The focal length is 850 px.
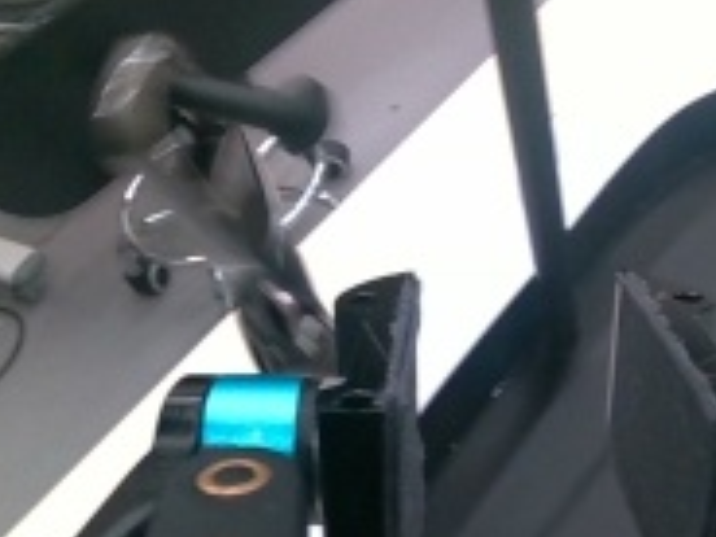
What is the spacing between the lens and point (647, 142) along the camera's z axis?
0.304m

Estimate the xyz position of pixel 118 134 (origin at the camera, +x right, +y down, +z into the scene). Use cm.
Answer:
(-3.3, -1.8, 12.3)

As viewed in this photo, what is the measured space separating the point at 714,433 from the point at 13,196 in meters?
0.093

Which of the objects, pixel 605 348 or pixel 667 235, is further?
pixel 667 235

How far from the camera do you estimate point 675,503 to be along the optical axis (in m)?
0.086

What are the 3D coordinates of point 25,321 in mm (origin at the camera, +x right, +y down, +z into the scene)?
(-524, 86, 1397)

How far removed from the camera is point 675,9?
416mm

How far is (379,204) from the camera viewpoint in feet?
1.284

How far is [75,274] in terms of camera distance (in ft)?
4.713

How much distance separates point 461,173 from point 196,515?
33.0 cm

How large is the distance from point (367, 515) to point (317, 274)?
28.9 cm

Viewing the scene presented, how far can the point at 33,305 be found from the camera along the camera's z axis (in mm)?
1417

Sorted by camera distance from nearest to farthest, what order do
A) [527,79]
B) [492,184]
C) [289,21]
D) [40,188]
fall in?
1. [40,188]
2. [289,21]
3. [527,79]
4. [492,184]

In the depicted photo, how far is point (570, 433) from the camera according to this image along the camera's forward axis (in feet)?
0.885

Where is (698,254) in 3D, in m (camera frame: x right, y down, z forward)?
(0.127, -0.005, 0.305)

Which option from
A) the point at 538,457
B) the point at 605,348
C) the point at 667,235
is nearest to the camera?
the point at 538,457

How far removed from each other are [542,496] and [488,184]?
0.528ft

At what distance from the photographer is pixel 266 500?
0.070 m

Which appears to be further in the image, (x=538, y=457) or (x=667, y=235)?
(x=667, y=235)

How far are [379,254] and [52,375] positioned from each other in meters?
1.050

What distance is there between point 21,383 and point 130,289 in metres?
0.211

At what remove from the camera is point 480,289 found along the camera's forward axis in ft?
1.099

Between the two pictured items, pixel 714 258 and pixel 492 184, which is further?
pixel 492 184
